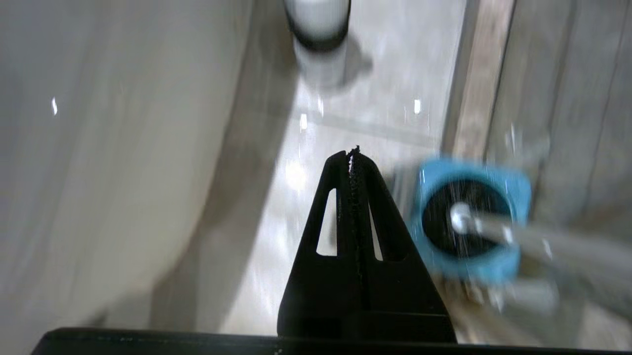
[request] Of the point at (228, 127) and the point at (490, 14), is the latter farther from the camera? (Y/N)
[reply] N
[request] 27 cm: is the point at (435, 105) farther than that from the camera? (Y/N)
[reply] Y
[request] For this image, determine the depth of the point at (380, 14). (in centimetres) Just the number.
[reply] 47.5
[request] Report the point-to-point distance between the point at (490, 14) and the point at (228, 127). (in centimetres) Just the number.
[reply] 38.5
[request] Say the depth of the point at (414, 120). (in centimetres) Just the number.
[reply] 47.2
